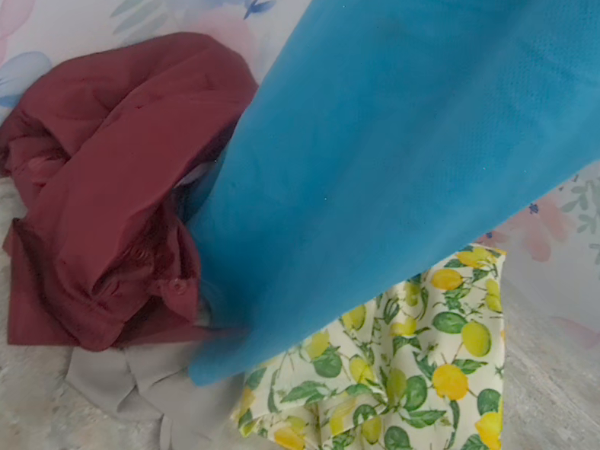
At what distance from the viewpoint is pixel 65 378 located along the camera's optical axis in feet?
1.21

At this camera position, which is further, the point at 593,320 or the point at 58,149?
the point at 593,320

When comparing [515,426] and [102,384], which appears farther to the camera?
[515,426]

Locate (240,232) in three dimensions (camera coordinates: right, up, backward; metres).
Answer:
(-0.041, -0.004, -0.337)

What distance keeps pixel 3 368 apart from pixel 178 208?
0.549ft

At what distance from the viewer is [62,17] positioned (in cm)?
44.8

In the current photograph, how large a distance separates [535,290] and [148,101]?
0.54 m

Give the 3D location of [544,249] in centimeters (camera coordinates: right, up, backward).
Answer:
(30.0, -2.6, -67.4)

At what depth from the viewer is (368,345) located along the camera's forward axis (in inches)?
16.27

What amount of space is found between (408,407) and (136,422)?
0.637ft

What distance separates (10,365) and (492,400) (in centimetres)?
33.9

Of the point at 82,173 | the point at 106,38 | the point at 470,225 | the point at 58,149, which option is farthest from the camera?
the point at 106,38

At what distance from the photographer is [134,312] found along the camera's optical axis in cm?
35.4

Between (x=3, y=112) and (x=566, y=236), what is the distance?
2.111 feet

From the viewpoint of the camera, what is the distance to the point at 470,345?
14.87 inches

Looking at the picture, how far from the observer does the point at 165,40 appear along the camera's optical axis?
533 millimetres

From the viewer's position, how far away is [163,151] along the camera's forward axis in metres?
0.36

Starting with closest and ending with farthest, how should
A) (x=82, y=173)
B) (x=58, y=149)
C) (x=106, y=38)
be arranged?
(x=82, y=173) → (x=58, y=149) → (x=106, y=38)

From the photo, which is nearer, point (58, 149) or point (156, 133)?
point (156, 133)

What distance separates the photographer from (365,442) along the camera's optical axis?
393mm

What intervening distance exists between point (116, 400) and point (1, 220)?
0.20 meters

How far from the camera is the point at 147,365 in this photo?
1.252ft

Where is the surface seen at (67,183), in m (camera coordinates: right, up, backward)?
(-0.171, 0.028, -0.356)
